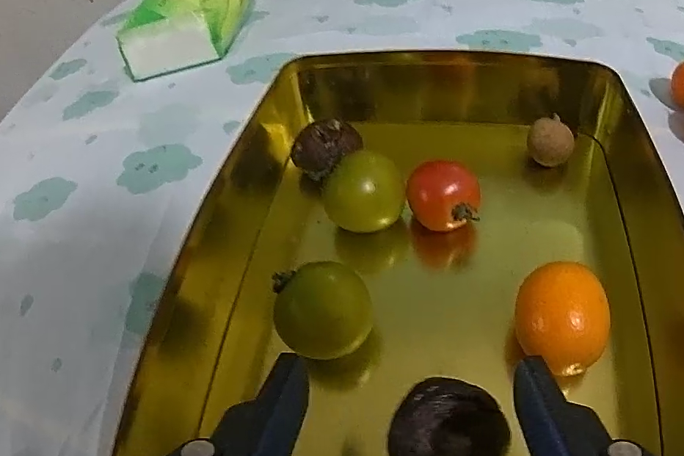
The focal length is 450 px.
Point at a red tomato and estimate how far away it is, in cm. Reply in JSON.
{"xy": [441, 187], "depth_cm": 18.8}
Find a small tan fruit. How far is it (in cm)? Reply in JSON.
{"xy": [551, 140], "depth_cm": 21.3}
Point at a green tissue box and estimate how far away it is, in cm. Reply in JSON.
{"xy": [188, 28], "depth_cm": 30.5}
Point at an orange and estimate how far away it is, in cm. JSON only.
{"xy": [563, 313], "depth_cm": 14.2}
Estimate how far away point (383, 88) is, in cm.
23.2
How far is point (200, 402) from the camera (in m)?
0.152
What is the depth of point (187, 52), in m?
0.320
